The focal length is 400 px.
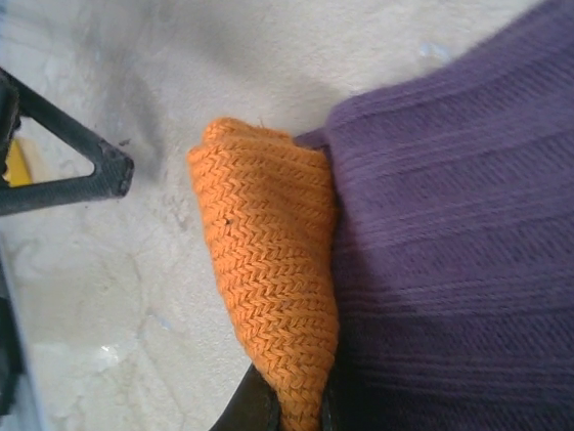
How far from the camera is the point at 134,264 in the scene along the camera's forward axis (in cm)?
18.3

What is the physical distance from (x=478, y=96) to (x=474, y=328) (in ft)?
0.150

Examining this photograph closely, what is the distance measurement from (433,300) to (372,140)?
0.127 ft

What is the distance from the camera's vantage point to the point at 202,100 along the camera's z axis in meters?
0.155

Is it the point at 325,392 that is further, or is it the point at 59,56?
the point at 59,56

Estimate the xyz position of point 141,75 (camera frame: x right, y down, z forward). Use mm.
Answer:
(-70, -67, 196)

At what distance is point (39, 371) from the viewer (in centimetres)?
27.1

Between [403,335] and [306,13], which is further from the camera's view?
[306,13]

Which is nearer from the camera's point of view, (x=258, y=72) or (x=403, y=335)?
(x=403, y=335)

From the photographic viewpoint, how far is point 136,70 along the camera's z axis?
0.200 m

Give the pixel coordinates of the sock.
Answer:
(461,236)

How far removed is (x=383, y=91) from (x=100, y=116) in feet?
0.614

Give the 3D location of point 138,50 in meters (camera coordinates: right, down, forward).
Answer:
(-0.073, -0.081, 0.200)

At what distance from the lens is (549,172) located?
7.0 cm

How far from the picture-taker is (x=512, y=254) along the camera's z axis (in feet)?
0.235

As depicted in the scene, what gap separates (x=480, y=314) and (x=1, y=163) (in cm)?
18.3

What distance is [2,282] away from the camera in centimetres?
36.3

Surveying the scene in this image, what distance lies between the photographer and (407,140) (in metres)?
0.089
